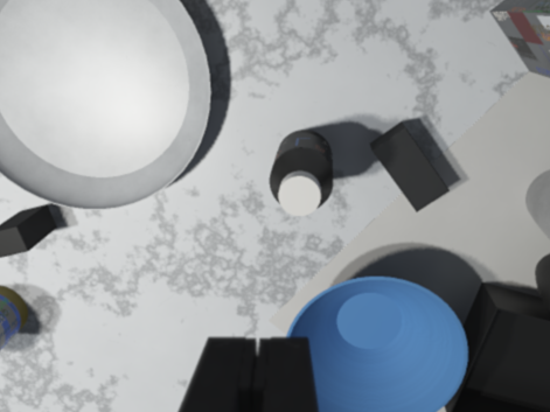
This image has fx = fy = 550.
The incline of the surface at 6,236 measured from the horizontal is 1 deg.
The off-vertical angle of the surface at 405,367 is 40 deg.
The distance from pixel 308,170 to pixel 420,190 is 12.0 cm.
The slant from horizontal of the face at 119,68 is 0 deg.
